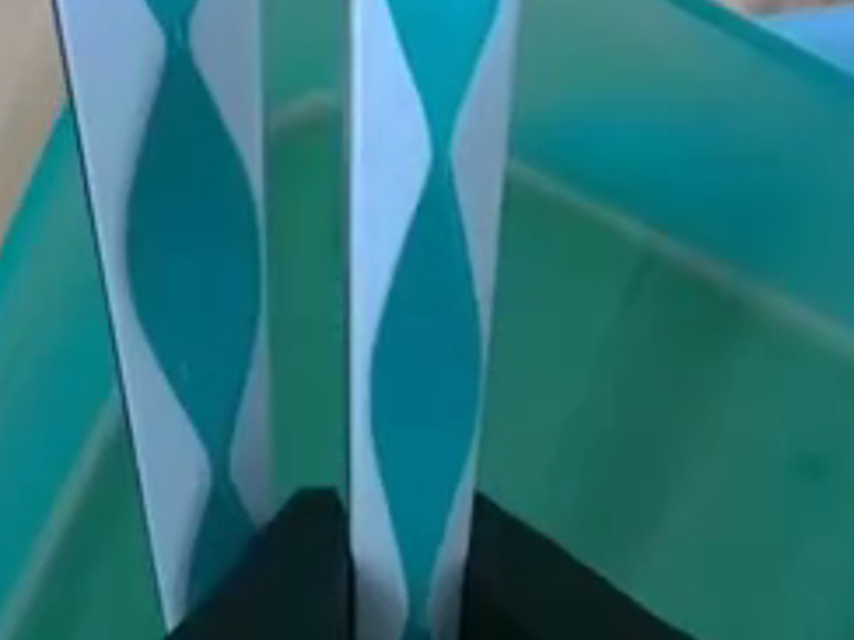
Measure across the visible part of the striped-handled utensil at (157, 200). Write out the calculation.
Physical span ≈ 1.4 cm
Edge pixels: (92, 205), (263, 193)
Span in pixels = √((263 − 92)² + (205 − 193)²) = 171 px
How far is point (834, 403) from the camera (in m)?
0.154
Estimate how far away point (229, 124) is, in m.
0.087
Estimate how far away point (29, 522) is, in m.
0.155
